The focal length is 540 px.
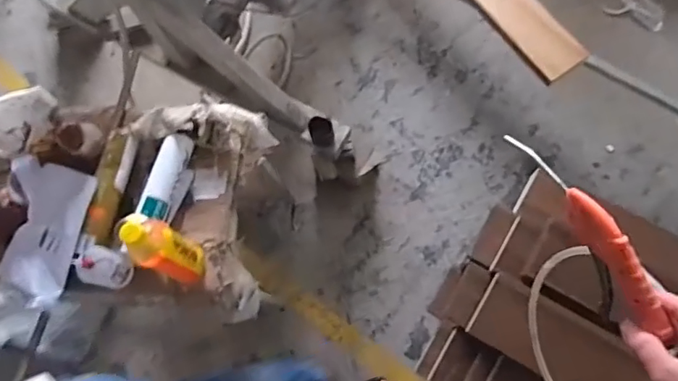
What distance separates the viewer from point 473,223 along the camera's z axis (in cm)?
146.0

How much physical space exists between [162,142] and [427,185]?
80.8cm

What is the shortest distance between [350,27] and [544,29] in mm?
553

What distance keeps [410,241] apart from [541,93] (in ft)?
1.838

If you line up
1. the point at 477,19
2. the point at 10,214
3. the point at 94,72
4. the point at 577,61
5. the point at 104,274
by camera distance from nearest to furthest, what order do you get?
1. the point at 104,274
2. the point at 10,214
3. the point at 577,61
4. the point at 477,19
5. the point at 94,72

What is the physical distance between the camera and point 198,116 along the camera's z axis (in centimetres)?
92.2

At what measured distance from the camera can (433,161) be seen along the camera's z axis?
4.985 ft

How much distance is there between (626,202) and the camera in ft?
4.734

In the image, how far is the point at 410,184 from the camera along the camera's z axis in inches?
59.20

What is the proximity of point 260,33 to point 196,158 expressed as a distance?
83.6cm

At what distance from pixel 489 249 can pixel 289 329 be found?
63.3cm

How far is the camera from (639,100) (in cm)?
149.6

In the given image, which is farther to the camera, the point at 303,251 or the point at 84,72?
the point at 84,72

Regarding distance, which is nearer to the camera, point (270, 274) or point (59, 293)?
point (59, 293)

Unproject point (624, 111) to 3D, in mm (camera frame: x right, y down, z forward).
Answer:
(808, -222, 1522)

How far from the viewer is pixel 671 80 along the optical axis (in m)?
1.638

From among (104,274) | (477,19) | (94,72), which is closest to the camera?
(104,274)

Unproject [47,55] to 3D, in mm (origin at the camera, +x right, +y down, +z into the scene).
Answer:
(-998, -462, 1844)

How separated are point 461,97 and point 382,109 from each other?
0.748 feet

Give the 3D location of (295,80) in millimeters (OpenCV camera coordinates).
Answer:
(-131, -337, 1642)

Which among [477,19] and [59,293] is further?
[477,19]

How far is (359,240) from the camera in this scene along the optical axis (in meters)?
1.473

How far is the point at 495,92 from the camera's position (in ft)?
5.046
